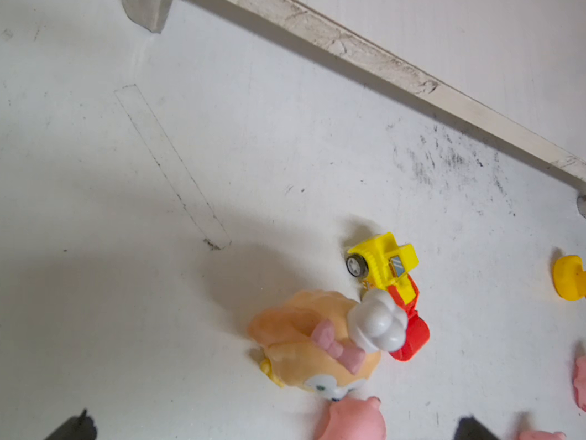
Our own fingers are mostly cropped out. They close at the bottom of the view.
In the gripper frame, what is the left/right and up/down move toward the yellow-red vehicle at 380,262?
right by 0.062 metres, then down by 0.025 metres
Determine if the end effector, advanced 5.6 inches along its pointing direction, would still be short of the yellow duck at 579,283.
yep
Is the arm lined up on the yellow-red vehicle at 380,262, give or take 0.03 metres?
nope
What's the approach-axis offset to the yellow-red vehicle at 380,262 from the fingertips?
0.120 metres
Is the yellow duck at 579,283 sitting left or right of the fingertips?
right
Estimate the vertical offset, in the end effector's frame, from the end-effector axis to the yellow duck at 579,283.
down by 0.099 metres
